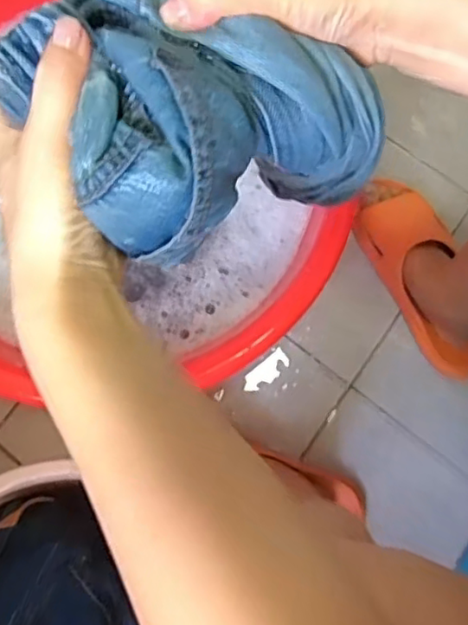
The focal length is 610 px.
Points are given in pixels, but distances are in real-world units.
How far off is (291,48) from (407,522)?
1.954 feet

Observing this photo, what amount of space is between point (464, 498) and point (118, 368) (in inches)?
23.23

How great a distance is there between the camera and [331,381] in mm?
753

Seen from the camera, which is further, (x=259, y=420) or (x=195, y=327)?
(x=259, y=420)

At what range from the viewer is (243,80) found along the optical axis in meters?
0.267

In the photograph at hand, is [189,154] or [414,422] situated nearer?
[189,154]

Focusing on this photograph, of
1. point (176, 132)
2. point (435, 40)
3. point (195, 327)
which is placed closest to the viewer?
point (176, 132)

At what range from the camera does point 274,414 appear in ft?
2.417

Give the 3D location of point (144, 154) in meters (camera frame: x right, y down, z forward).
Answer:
(-0.035, -0.064, 0.237)

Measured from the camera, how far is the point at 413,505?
0.729 m

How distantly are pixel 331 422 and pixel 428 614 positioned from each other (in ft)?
1.389

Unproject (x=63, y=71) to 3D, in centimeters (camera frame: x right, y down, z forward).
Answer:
(-7.3, -10.5, 25.0)

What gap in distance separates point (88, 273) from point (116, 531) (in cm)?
10.4

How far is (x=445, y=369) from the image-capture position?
72.9 cm

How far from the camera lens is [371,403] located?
29.53 inches

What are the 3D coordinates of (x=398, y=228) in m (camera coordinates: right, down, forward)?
(0.201, -0.107, 0.736)

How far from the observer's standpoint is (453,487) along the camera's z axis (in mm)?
736

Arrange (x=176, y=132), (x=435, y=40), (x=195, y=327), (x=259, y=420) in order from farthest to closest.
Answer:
(x=259, y=420) > (x=195, y=327) > (x=435, y=40) > (x=176, y=132)

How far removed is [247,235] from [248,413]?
0.670 feet

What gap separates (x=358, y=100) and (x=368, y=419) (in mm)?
516

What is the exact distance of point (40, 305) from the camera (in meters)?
0.268

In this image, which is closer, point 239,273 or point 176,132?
point 176,132

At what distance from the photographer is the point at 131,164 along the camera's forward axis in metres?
0.237
